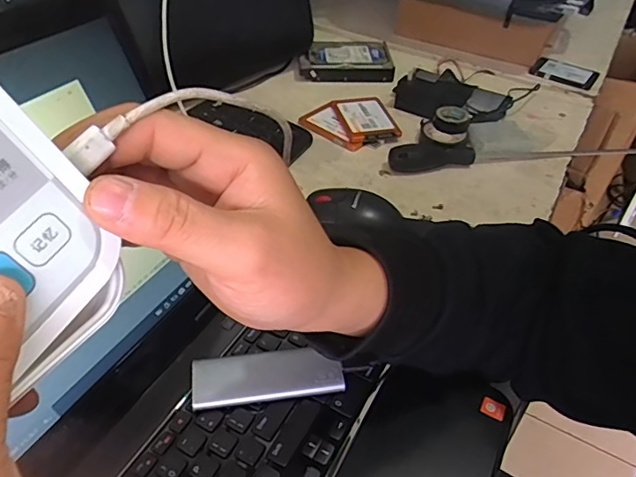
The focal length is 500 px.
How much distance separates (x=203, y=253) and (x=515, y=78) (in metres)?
0.70

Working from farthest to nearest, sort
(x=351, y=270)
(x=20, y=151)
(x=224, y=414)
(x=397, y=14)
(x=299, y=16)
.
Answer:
(x=397, y=14), (x=299, y=16), (x=224, y=414), (x=351, y=270), (x=20, y=151)

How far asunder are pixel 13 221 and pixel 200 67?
57.8 cm

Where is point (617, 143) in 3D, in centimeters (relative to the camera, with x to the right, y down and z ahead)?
(67.3, -21.3, 113.0)

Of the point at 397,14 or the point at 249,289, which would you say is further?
the point at 397,14

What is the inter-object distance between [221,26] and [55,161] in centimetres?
59.0

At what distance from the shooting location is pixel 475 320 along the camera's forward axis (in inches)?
11.98

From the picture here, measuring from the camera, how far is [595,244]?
331 mm

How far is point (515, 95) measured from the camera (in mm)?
693

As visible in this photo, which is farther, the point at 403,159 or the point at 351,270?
the point at 403,159

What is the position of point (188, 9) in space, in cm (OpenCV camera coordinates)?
(-16.7, -29.7, 64.9)

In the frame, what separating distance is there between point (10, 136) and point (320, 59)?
65.5cm

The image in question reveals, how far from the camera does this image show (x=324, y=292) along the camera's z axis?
212mm

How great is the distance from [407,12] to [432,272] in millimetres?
733

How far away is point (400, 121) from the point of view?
0.68 meters

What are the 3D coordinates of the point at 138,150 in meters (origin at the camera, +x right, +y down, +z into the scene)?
(-0.070, -0.035, 0.197)

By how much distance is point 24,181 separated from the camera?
16.0 centimetres

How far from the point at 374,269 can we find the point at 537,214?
1.139ft

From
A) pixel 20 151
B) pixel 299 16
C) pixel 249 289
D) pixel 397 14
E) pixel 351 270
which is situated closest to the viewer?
pixel 20 151

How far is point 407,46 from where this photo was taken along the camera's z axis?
84.5cm

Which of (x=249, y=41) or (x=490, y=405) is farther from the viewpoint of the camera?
(x=249, y=41)

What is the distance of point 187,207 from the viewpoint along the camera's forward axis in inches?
7.04

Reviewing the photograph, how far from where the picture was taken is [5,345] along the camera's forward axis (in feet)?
0.47
